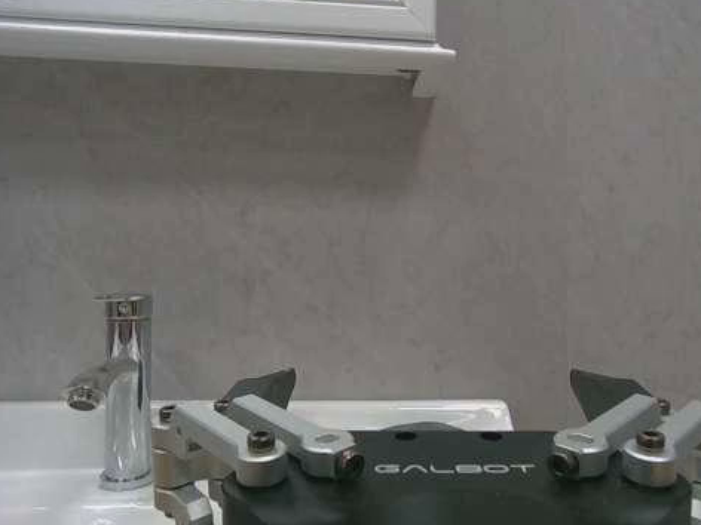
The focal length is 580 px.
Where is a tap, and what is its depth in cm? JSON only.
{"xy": [131, 332], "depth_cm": 56.0}
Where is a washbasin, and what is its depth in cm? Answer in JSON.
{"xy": [28, 521], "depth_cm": 51.2}
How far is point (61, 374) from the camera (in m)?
0.636
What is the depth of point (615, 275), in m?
0.710
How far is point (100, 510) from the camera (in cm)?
52.2
